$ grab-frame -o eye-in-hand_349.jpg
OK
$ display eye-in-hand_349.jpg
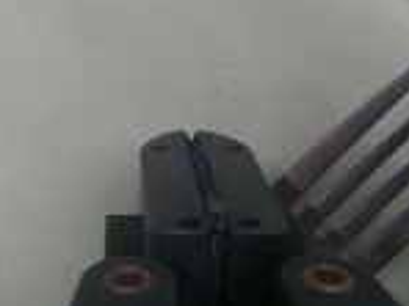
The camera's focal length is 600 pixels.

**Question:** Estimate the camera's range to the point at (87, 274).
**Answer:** Around 7.3 centimeters.

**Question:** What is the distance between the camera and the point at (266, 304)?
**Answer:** Estimated at 7.9 centimeters.

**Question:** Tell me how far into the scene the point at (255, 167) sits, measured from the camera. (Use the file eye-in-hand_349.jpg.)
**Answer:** 9.1 centimeters.

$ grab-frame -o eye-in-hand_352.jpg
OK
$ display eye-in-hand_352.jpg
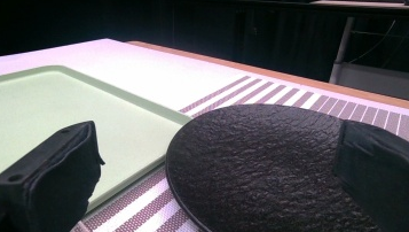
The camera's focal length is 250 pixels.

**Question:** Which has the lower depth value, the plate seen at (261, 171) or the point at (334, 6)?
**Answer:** The plate seen at (261, 171) is nearer.

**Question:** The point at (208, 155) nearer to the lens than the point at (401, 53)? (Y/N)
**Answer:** Y.

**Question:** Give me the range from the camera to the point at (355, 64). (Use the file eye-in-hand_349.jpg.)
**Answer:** Approximately 12.5 centimeters.

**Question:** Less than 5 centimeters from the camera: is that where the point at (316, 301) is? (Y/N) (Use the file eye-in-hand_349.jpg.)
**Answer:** N.

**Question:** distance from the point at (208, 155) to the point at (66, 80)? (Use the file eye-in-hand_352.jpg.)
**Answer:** The distance is about 32.7 centimeters.

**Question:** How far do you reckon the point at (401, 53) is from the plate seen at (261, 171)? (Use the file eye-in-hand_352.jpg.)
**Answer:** Around 173.0 centimeters.

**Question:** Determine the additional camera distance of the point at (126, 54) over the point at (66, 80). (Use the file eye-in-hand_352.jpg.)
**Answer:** It's 17.1 centimeters farther away.

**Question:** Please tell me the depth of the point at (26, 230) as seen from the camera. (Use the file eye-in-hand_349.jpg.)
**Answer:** 11.1 centimeters.

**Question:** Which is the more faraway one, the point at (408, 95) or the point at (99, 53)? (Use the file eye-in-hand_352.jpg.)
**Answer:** It's the point at (408, 95).

